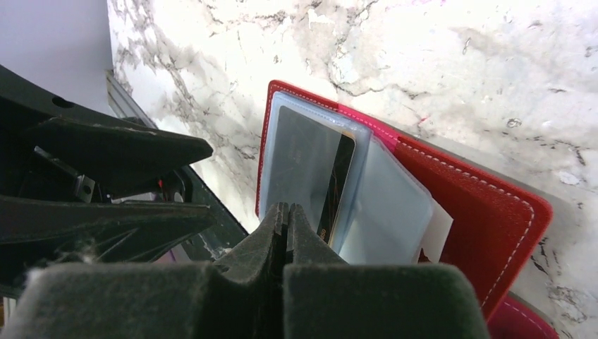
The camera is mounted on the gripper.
**Give the 3D distance separating the spot at pixel x=362, y=192 and the spot at pixel x=80, y=98. (in millimetres) Roughly is fine. Return JSON.**
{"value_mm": 627}

**Which is further off, the spot at pixel x=362, y=192 or the spot at pixel x=482, y=193? Return JSON.**
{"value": "spot at pixel x=362, y=192"}

**Would the spot at pixel x=443, y=42 be farther from the viewpoint than the spot at pixel x=131, y=243? Return JSON.**
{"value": false}

**Need depth of the spot at pixel x=52, y=214 from the camera. (in millimetres) Roughly is fine. Return JSON.**
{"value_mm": 126}

**Estimate the camera's range to the spot at pixel x=445, y=26. (in millimetres) Roughly is fine. Return JSON.**
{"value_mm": 114}

